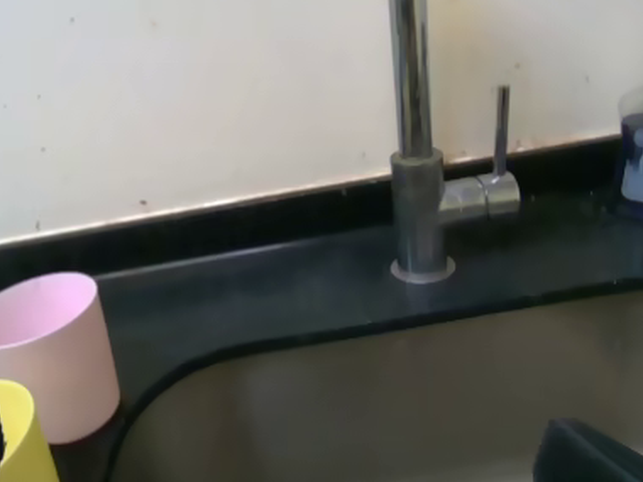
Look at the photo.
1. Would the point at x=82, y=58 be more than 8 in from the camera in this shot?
Yes
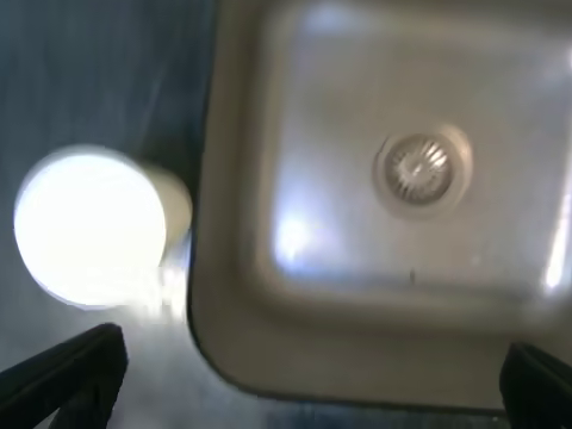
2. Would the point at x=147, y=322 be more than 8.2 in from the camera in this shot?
Yes
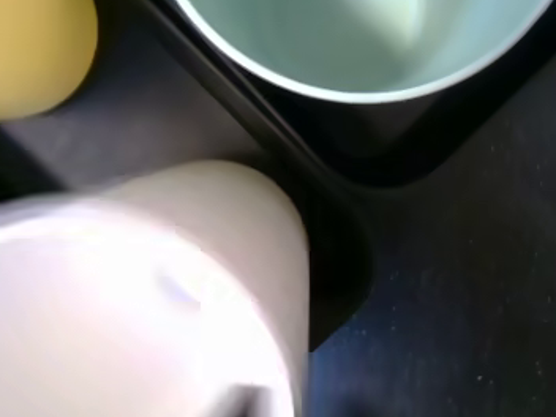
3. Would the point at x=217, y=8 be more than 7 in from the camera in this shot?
No
